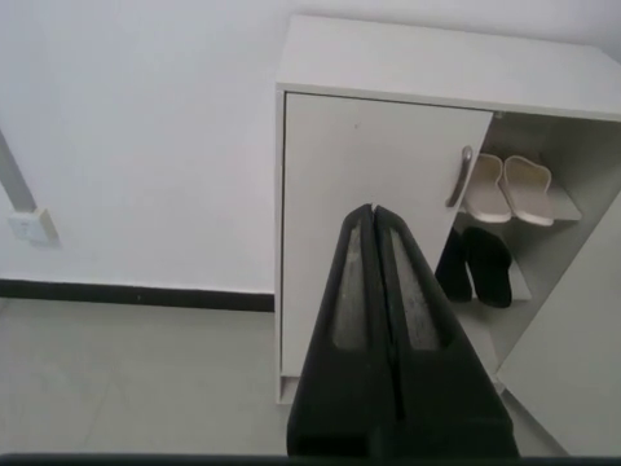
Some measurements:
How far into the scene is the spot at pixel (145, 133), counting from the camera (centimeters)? 71.6 cm
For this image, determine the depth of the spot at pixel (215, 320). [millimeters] 971 mm
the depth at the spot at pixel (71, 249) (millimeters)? 890 mm
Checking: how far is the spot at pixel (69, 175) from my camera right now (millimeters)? 773 mm
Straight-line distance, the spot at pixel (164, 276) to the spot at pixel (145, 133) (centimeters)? 33.7 cm
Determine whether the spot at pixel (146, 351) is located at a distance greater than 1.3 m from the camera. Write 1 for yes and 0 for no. 0
